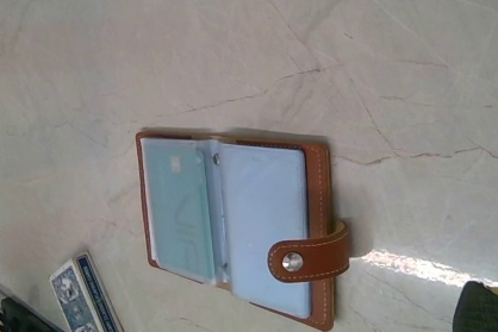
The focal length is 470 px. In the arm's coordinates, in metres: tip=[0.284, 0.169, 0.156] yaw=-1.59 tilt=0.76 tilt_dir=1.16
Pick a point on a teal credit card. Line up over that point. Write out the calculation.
Teal credit card: at (174, 163)
Spot straight below the gripper: (454, 168)
Offset right in the image ≈ -0.170 m
Offset up in the image ≈ -0.022 m
Image right, in the arm's axes = (cos(yaw), sin(yaw)) = (cos(-1.59), sin(-1.59)) = (-0.019, -1.000)
Image up, in the arm's axes = (-sin(yaw), cos(yaw)) = (1.000, -0.019)
Move = offset right × image right + offset up × image up = -0.170 × (-0.019, -1.000) + (-0.022) × (1.000, -0.019) = (-0.019, 0.170) m
New position = tip + move = (0.284, 0.169) + (-0.019, 0.170) = (0.265, 0.339) m
Distance to move = √((-0.019)² + 0.170²) = 0.171 m
Lined up before moving (within 0.02 m)? 0.171 ≥ 0.02, so no
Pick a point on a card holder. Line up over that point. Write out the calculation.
Card holder: at (238, 207)
Spot straight below the gripper: (454, 168)
Offset right in the image ≈ -0.114 m
Offset up in the image ≈ -0.040 m
Image right, in the arm's axes = (cos(yaw), sin(yaw)) = (cos(-1.59), sin(-1.59)) = (-0.019, -1.000)
Image up, in the arm's axes = (-sin(yaw), cos(yaw)) = (1.000, -0.019)
Move = offset right × image right + offset up × image up = -0.114 × (-0.019, -1.000) + (-0.040) × (1.000, -0.019) = (-0.038, 0.115) m
New position = tip + move = (0.284, 0.169) + (-0.038, 0.115) = (0.246, 0.284) m
Distance to move = √((-0.038)² + 0.115²) = 0.121 m
Lined up before moving (within 0.02 m)? 0.121 ≥ 0.02, so no
